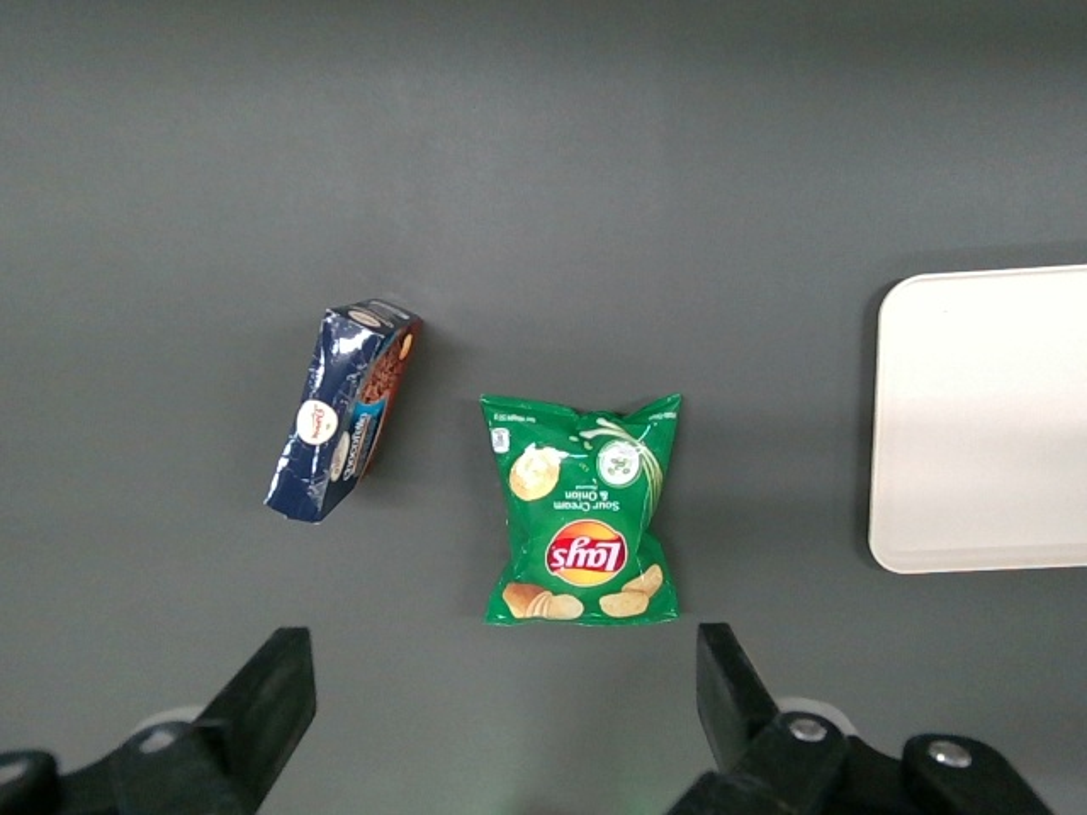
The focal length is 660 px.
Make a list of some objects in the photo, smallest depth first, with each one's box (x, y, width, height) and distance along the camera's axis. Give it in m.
1. dark blue snack box: [265, 299, 156, 224]; 0.443 m
2. green chip bag: [481, 394, 200, 231]; 0.510 m
3. white tray: [870, 267, 217, 305]; 0.555 m

